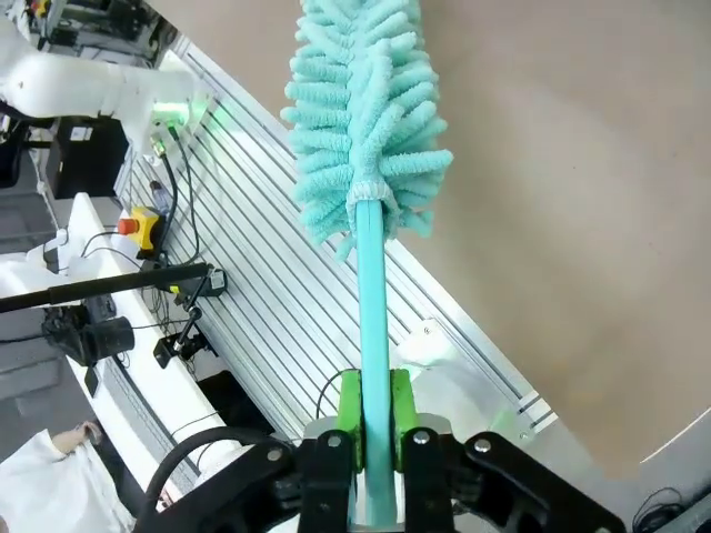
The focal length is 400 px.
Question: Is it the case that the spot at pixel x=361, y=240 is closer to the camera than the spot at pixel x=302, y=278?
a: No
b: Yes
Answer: b

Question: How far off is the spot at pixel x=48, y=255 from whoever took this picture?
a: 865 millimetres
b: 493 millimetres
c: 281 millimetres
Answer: a

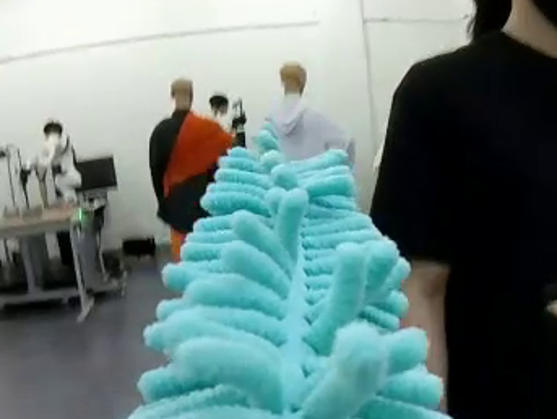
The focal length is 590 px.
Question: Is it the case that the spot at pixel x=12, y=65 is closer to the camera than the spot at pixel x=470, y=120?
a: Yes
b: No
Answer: b

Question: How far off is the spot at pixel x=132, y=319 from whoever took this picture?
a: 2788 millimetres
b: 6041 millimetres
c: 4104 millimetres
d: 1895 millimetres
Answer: c

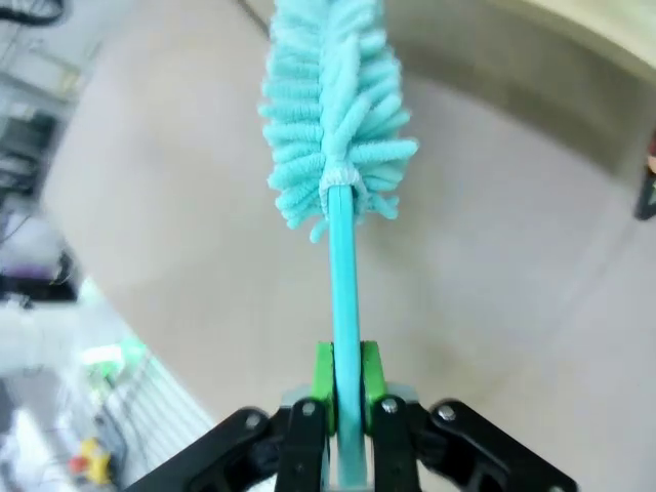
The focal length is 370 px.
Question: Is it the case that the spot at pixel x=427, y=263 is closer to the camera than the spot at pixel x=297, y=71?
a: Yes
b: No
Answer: b

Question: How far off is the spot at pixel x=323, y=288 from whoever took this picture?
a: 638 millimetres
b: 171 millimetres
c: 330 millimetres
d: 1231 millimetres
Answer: c

